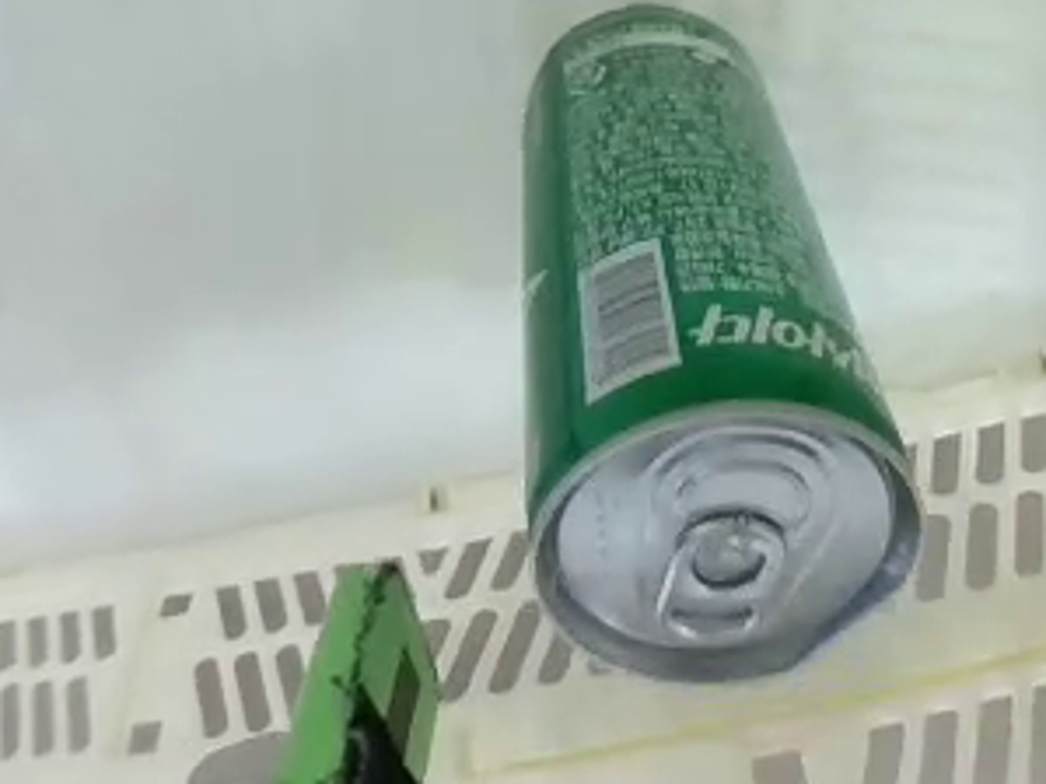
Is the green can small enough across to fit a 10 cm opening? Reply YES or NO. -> YES
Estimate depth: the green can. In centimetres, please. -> 16.8 cm
